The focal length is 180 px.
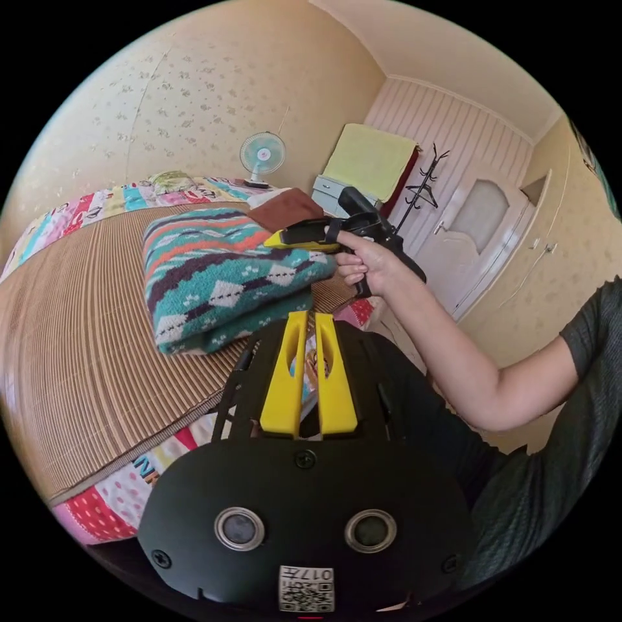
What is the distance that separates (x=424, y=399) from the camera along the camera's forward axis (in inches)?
11.28

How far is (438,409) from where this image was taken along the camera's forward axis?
0.27 meters

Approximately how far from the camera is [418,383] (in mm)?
313
